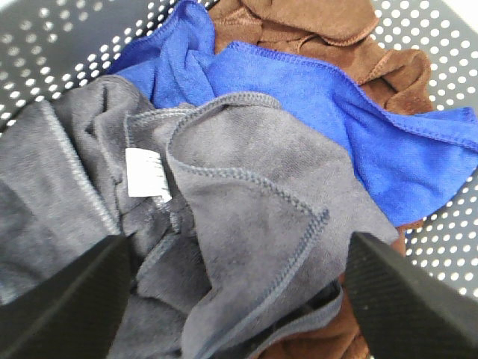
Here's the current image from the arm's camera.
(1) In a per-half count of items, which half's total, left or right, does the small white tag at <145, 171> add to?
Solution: left
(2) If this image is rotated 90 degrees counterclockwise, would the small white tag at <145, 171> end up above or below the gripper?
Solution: below
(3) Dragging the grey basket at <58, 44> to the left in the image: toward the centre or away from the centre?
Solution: away from the centre
